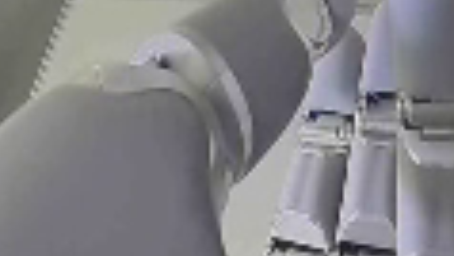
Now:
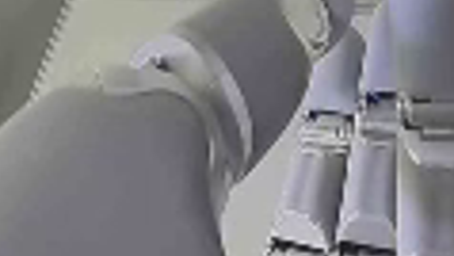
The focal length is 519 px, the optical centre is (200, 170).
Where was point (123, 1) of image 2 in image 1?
[123, 0]
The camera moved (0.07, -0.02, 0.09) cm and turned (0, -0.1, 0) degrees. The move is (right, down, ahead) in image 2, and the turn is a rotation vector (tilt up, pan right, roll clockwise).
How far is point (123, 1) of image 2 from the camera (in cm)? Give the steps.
Same point in image 1: (123, 0)
Lens distortion: too large to triangulate
Depth ≈ 133.0 cm
